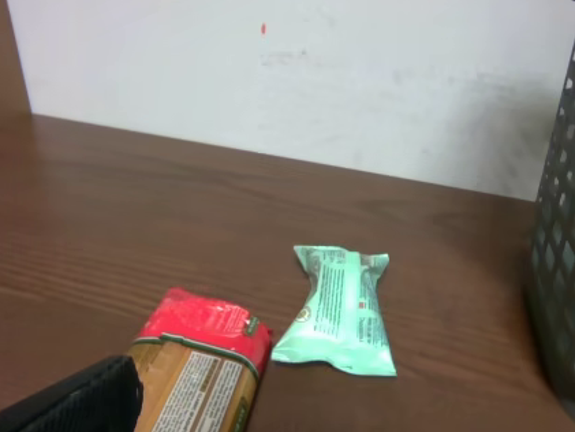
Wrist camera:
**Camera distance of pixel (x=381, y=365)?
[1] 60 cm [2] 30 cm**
2

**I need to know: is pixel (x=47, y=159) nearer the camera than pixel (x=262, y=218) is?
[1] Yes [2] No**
2

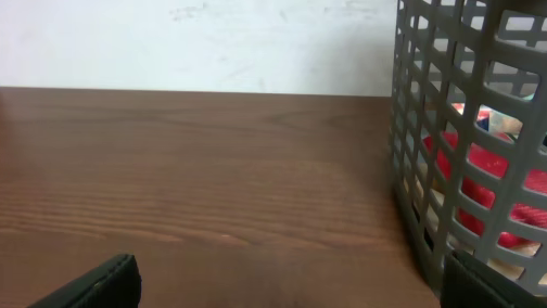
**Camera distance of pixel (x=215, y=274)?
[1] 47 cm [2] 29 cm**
2

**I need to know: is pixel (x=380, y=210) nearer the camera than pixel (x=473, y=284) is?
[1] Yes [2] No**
2

